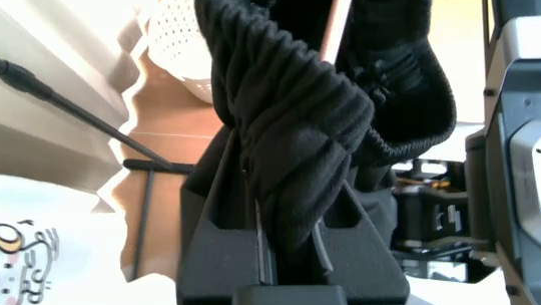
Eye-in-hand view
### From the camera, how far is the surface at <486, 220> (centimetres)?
44.2 centimetres

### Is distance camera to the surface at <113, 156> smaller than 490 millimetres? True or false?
false

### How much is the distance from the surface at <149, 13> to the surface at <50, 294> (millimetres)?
1250 millimetres

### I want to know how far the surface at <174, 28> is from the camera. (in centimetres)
118.1 centimetres

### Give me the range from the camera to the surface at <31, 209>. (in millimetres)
595 millimetres

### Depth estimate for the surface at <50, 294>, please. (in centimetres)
55.1 centimetres

